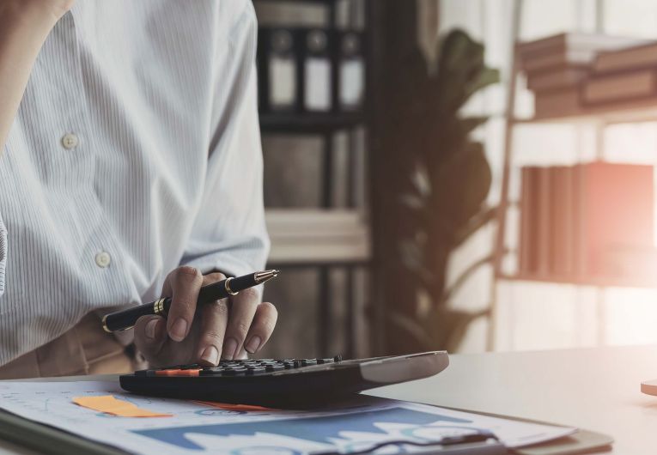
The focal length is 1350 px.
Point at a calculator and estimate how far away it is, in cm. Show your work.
Location: (282, 379)
Edge pixels: (122, 387), (447, 364)
Apparent span = sqrt((447 - 122)**2 + (387 - 364)**2) = 326 px
Real span ~ 17.8 cm
Distance = focal length * real span / apparent span = 1350 * 17.8 / 326 = 73.7 cm
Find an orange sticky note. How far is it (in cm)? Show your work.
Location: (115, 407)
Edge pixels: (73, 398), (171, 416)
Apparent span = sqrt((171 - 73)**2 + (416 - 398)**2) = 100 px
Real span ~ 5.4 cm
Distance = focal length * real span / apparent span = 1350 * 5.4 / 100 = 72.9 cm
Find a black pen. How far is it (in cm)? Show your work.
Location: (203, 298)
Edge pixels: (103, 325), (278, 272)
Apparent span = sqrt((278 - 103)**2 + (325 - 272)**2) = 183 px
Real span ~ 12.9 cm
Distance = focal length * real span / apparent span = 1350 * 12.9 / 183 = 95.2 cm
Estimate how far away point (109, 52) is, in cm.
118.0
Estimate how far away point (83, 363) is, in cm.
111.0
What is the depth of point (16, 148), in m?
1.079
